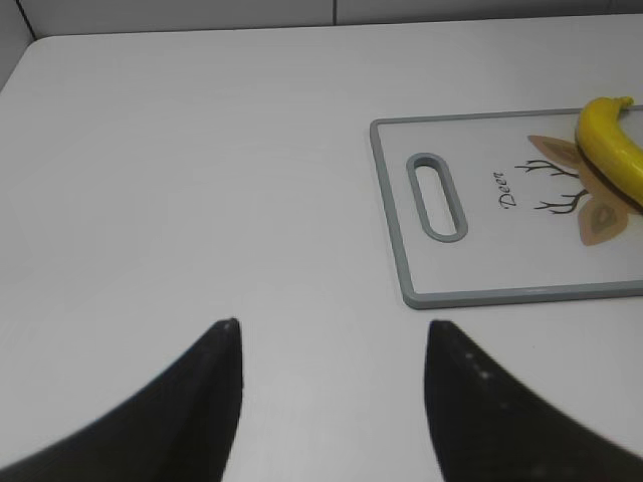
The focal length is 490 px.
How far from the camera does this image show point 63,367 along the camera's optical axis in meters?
0.36

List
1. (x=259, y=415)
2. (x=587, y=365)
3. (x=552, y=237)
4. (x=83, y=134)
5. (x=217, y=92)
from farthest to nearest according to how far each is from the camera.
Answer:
1. (x=217, y=92)
2. (x=83, y=134)
3. (x=552, y=237)
4. (x=587, y=365)
5. (x=259, y=415)

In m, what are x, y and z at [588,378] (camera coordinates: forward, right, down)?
(0.354, 0.188, 0.109)

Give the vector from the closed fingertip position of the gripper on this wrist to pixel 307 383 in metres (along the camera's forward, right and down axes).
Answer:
(0.232, -0.014, 0.080)

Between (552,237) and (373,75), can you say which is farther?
(373,75)

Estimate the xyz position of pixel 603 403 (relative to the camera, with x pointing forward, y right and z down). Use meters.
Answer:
(0.343, 0.192, 0.123)

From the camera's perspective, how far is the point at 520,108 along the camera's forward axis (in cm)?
54.8

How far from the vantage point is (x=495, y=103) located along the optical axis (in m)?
0.56

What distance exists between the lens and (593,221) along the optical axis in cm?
43.8

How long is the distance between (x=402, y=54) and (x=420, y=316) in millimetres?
369

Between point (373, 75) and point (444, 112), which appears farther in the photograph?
point (373, 75)

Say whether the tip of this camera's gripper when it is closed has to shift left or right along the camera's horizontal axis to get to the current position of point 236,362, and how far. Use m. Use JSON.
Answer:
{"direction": "left", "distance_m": 0.022}

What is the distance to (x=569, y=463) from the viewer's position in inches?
2.53

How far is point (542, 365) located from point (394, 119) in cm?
28.4

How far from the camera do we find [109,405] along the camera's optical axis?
1.129 ft

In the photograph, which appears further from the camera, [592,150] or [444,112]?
[444,112]

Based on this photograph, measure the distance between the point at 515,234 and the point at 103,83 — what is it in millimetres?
484

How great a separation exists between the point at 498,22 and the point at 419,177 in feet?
1.06

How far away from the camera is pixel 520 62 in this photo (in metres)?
0.60

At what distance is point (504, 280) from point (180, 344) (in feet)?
0.85

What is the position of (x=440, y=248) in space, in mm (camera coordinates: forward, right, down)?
(420, 99, 20)

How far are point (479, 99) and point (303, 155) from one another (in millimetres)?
215

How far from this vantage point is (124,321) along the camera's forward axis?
385 mm

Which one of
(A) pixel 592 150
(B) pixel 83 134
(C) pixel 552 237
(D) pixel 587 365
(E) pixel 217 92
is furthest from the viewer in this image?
(E) pixel 217 92

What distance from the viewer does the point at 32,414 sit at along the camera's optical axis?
34.0 cm

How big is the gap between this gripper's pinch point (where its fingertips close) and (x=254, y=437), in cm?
24.1

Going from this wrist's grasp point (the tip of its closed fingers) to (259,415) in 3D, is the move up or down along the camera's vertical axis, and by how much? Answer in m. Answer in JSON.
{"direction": "down", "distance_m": 0.097}
